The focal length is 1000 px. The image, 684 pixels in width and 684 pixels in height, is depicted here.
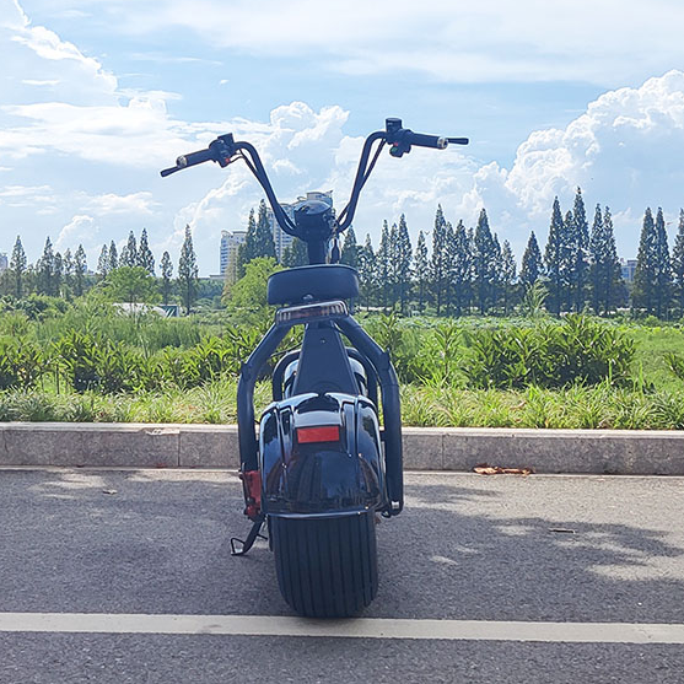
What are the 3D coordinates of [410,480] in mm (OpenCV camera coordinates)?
(438, 884, 6383)

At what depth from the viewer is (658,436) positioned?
6.71m

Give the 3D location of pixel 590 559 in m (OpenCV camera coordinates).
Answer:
(1.13, 0.99, 4.57)

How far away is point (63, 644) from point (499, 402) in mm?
5045

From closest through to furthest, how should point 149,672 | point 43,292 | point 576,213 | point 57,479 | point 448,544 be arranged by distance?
point 149,672
point 448,544
point 57,479
point 43,292
point 576,213

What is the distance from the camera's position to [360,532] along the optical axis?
354cm

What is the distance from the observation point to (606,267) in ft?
198

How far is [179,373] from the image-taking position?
32.4 ft

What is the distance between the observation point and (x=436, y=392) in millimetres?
8141

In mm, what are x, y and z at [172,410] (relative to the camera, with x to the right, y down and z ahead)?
(-1266, 514, 7441)

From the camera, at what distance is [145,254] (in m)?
42.0

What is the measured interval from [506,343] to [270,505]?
252 inches

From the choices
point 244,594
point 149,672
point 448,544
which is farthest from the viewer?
point 448,544

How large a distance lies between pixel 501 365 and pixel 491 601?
18.8 feet

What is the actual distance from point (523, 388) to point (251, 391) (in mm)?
5698

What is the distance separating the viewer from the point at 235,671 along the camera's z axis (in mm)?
3153

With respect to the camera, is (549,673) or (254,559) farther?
(254,559)

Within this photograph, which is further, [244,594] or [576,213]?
[576,213]

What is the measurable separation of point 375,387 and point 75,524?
1782 mm

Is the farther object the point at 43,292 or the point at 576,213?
the point at 576,213

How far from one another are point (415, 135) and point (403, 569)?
188 centimetres

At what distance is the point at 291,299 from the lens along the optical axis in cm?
381

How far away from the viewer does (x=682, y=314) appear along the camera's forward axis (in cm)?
5100
